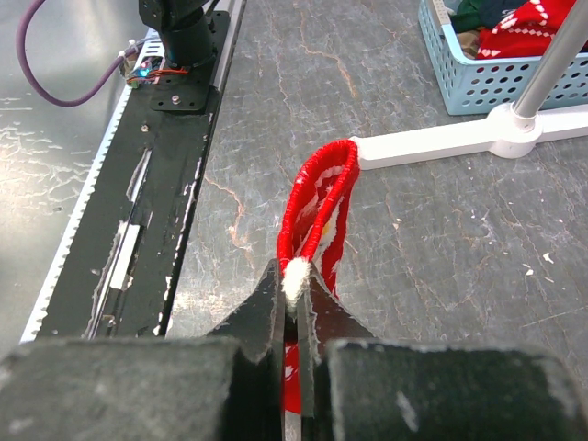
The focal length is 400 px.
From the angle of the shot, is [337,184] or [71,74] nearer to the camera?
[337,184]

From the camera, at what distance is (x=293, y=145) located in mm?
458

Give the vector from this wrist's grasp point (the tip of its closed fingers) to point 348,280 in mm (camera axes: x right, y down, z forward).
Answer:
(52, 39, 223)

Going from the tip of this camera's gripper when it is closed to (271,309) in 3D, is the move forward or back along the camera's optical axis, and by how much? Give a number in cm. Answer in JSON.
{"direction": "back", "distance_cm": 5.6}

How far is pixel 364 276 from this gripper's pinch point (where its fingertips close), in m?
0.237

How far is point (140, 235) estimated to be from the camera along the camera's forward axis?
41.1 centimetres

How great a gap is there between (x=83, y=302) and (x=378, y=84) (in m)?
0.412

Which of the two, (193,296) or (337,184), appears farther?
(193,296)

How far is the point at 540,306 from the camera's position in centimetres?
34.9

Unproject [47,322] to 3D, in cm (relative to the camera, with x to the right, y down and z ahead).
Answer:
(-22.9, 9.5, 36.8)

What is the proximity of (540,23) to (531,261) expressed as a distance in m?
0.242

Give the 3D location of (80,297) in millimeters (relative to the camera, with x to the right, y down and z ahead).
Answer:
(-204, 73, 379)

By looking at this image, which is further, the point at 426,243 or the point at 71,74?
the point at 71,74

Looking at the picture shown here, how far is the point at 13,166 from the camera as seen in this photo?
466 millimetres

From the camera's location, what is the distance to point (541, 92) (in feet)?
1.214

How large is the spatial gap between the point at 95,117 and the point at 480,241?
47.0 centimetres

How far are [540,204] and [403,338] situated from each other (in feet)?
0.667

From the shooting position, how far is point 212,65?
51.7cm

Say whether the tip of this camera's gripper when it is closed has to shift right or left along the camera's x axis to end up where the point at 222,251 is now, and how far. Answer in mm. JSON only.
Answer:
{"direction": "left", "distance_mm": 71}

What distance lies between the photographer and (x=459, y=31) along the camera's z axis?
48.8 centimetres

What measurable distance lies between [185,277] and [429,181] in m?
0.270

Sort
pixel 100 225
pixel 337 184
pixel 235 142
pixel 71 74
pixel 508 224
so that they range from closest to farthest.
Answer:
pixel 337 184, pixel 508 224, pixel 100 225, pixel 235 142, pixel 71 74

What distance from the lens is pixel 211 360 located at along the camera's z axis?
0.033 meters

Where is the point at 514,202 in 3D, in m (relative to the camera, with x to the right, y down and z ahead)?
(0.226, -0.018, 0.402)

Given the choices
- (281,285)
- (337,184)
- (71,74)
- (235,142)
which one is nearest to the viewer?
(281,285)

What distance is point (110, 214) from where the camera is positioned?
0.424 meters

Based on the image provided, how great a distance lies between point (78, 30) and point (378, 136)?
1.589ft
